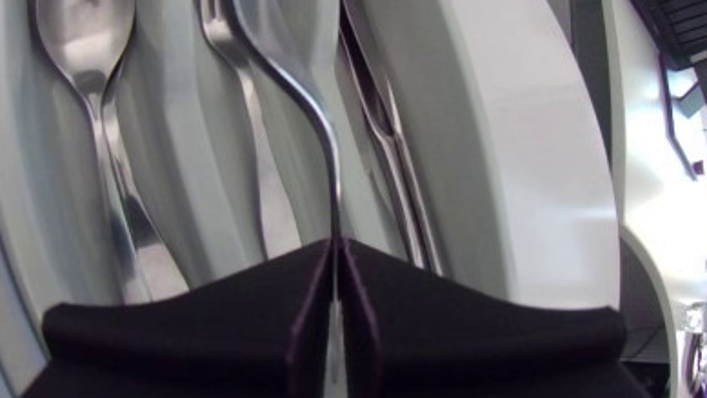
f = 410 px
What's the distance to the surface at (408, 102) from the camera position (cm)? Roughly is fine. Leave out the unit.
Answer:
21
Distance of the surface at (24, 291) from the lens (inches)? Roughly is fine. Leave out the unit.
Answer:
5
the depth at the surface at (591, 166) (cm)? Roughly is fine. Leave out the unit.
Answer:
38
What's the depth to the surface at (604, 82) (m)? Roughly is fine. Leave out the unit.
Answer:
0.55
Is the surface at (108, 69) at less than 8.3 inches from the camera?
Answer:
yes
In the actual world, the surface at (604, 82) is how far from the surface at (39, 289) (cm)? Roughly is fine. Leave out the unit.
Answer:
70
